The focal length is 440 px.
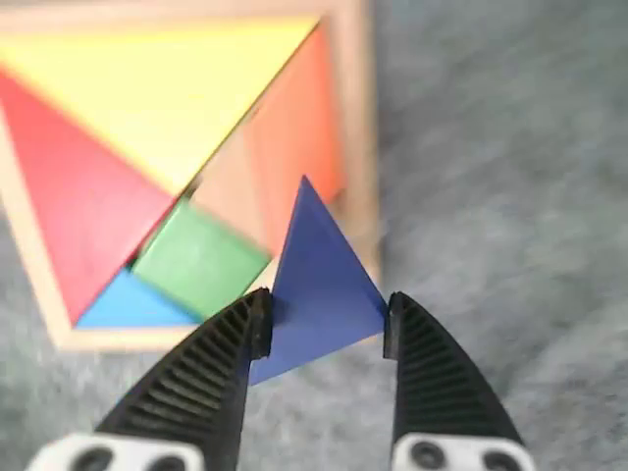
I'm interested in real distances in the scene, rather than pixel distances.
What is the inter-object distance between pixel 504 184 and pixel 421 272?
0.041 meters

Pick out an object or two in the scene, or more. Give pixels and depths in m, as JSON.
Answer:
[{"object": "green square", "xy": [196, 260], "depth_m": 0.152}, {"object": "dark blue triangle", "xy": [320, 286], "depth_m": 0.119}, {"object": "wooden tray", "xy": [359, 97], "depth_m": 0.131}]

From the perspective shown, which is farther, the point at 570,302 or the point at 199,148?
the point at 570,302

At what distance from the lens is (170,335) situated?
16.6 centimetres

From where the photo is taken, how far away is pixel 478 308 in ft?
0.548

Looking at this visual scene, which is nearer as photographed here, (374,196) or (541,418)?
(374,196)

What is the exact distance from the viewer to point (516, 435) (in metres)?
0.080

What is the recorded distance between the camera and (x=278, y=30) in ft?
0.410

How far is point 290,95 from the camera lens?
13.1 centimetres

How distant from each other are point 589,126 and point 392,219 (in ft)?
0.221

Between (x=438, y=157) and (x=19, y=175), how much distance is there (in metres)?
0.136

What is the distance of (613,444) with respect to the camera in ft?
0.613

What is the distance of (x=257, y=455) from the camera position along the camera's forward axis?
198 millimetres

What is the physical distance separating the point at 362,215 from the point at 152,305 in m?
0.082

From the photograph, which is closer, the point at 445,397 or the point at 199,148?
the point at 445,397

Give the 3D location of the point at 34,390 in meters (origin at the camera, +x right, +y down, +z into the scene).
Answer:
(-0.117, 0.069, 0.191)

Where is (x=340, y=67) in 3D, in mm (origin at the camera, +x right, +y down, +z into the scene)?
(9, -47, 128)

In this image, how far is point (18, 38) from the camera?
5.12 inches
